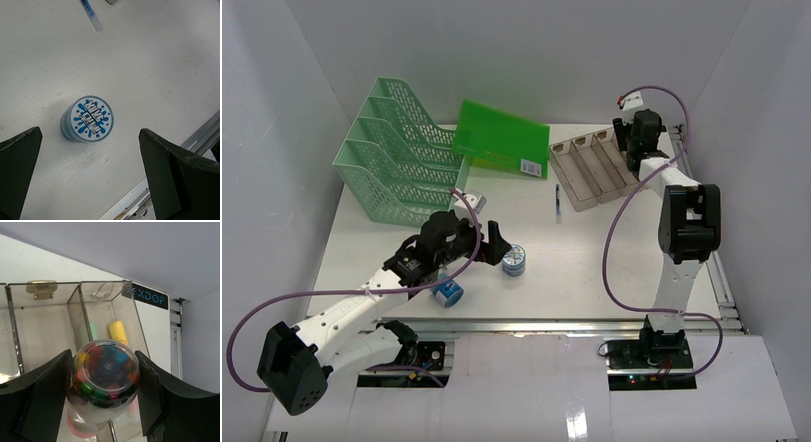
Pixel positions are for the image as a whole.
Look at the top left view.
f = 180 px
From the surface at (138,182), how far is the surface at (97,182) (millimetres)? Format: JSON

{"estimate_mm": 82}

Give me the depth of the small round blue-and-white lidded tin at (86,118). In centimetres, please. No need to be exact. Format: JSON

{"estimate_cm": 24}

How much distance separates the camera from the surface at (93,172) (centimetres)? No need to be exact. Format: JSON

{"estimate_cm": 30}

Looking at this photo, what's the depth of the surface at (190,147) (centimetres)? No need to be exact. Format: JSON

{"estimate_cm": 40}

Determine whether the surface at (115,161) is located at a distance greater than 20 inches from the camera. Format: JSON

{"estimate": false}

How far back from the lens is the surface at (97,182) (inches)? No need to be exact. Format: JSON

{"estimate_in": 12}

